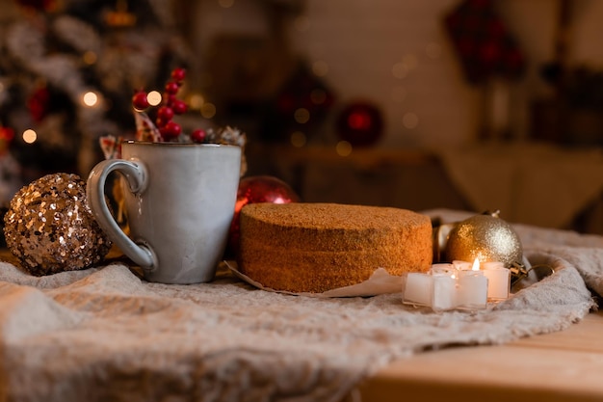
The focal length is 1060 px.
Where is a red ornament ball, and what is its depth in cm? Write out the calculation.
Location: (255, 196)
Endpoints: (225, 256), (276, 178)
Span in pixels = √((276 - 225)² + (256 - 178)²) = 93 px
Physical span ≈ 8.3 cm
Distance from the camera = focal length · physical span / span in pixels = 1060 · 8.3 / 93 = 94.6 cm
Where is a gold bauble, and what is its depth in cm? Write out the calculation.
Location: (484, 241)
Endpoints: (448, 237), (520, 244)
Span in pixels = √((520 - 448)² + (244 - 237)²) = 72 px
Physical span ≈ 5.9 cm
Distance from the camera = focal length · physical span / span in pixels = 1060 · 5.9 / 72 = 86.9 cm
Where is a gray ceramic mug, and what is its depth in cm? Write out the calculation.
Location: (171, 207)
Endpoints: (152, 144), (195, 282)
Span in pixels = √((195 - 152)² + (282 - 144)²) = 145 px
Physical span ≈ 11.1 cm
Distance from the camera = focal length · physical span / span in pixels = 1060 · 11.1 / 145 = 81.1 cm
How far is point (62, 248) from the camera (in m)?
0.809
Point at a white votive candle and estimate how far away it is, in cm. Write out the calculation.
Location: (472, 290)
Endpoints: (471, 308), (472, 270)
Span in pixels = √((472 - 471)² + (308 - 270)²) = 38 px
Physical span ≈ 2.8 cm
Distance from the camera = focal length · physical span / span in pixels = 1060 · 2.8 / 38 = 78.1 cm
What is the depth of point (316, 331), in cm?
69.3
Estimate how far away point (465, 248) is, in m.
0.856
